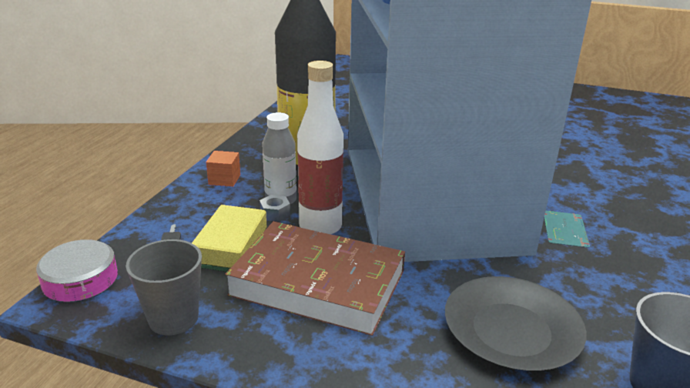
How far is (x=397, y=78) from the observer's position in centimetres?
64.1

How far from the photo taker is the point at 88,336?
25.09 inches

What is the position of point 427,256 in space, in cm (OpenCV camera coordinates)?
(10.6, 8.1, 76.6)

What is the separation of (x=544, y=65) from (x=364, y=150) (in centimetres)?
43.0

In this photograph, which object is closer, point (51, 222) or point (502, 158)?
point (502, 158)

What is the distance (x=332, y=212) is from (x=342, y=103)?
49.6cm

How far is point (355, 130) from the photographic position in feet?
3.342

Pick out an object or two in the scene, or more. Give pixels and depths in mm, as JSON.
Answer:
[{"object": "cube", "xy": [223, 168], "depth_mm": 915}, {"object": "nut", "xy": [276, 207], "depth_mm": 838}, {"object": "plate", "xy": [515, 323], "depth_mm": 662}, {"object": "cup", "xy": [172, 296], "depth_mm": 607}]

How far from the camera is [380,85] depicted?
0.922 m

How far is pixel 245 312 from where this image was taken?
2.218ft

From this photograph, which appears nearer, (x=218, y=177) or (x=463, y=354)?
(x=463, y=354)

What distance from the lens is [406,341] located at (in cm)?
64.0

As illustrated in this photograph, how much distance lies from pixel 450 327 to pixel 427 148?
0.204 m

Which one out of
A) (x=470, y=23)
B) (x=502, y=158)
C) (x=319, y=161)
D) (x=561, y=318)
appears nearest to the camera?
(x=470, y=23)

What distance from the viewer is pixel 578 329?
63.8cm

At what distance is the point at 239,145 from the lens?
106.2 centimetres

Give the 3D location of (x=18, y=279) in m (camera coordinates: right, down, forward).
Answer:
(-1.144, 0.300, 2.078)

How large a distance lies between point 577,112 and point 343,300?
2.647ft
